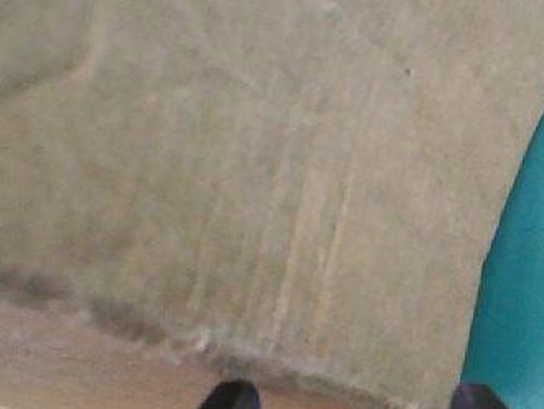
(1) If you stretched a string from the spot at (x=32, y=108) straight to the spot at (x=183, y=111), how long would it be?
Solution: About 0.020 meters apart.
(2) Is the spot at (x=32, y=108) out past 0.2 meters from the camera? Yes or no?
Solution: No.
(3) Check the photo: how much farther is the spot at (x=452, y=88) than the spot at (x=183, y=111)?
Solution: About 0.062 meters.
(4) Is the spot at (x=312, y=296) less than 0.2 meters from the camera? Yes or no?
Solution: Yes.
